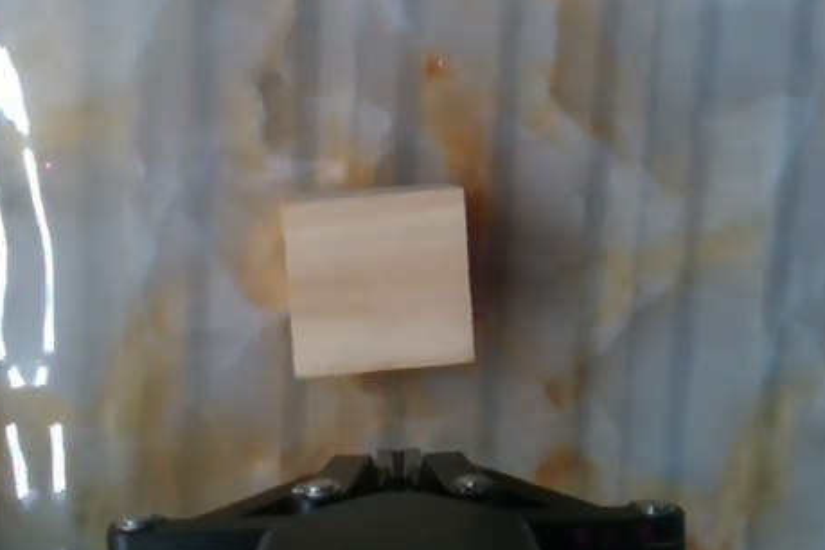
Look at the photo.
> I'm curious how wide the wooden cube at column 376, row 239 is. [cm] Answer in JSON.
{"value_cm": 5.9}
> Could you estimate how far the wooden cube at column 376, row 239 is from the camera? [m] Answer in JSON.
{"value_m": 0.263}
